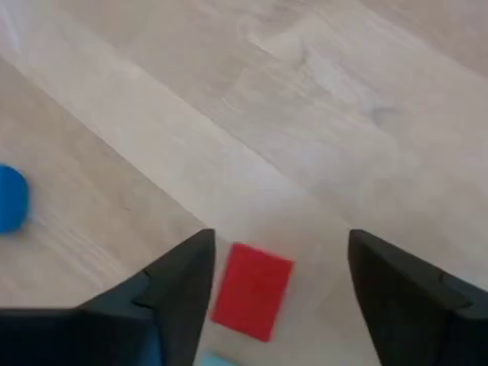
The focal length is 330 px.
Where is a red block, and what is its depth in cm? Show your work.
Pixel: (251, 290)
Edges: (238, 331), (263, 252)
Size in the image = √((263 - 238)² + (331 - 252)²) = 83 px
Actual size ≈ 3.7 cm
Depth = focal length × actual size / size in the image = 330 × 3.7 / 83 = 14.7 cm
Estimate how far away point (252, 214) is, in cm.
17.1
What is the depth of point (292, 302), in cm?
16.4
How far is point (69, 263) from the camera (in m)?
0.189
